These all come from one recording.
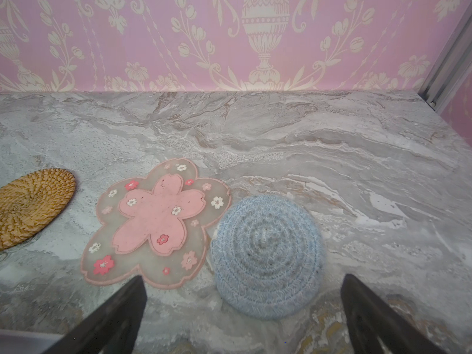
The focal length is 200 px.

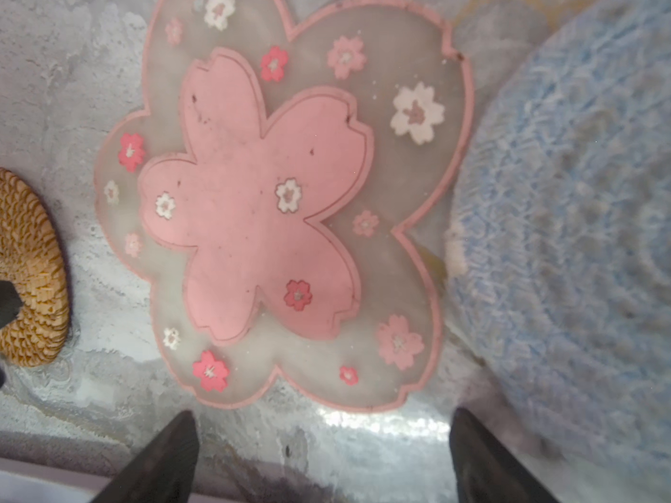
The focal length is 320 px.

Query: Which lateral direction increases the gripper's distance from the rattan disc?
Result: Right
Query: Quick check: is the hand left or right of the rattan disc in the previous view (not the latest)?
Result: Right
